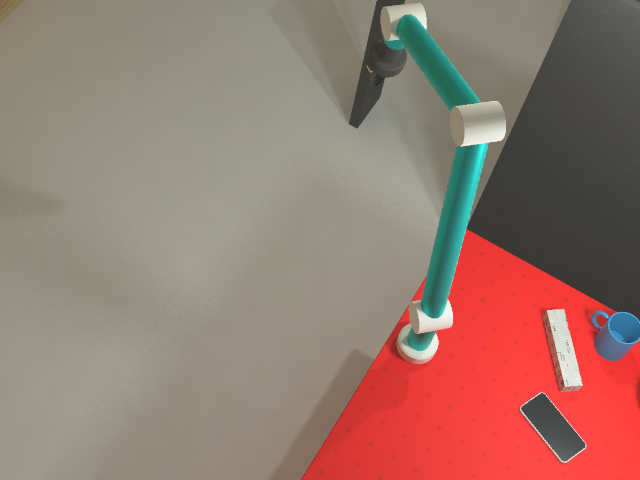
Say the depth of the phone at (552, 427). Tell me briefly.
The phone at (552, 427) is at a depth of 8 feet.

Say the depth of the mug at (616, 335). Tell me briefly.
The mug at (616, 335) is at a depth of 8 feet.

Say the depth of the box at (562, 350). Tell me briefly.
The box at (562, 350) is at a depth of 8 feet.

Say the depth of the surface at (562, 374). Tell me briefly.
The surface at (562, 374) is at a depth of 8 feet.

Say the depth of the surface at (322, 218). Tell me briefly.
The surface at (322, 218) is at a depth of 11 feet.

Say the depth of the surface at (241, 216). Tell me briefly.
The surface at (241, 216) is at a depth of 11 feet.

camera to the surface at (472, 77) longer than camera to the surface at (608, 353)? Reply YES or NO.
YES.

How far is the surface at (473, 363) from where the picture was taken? Tell me briefly.
The surface at (473, 363) sits 8 feet from the camera.

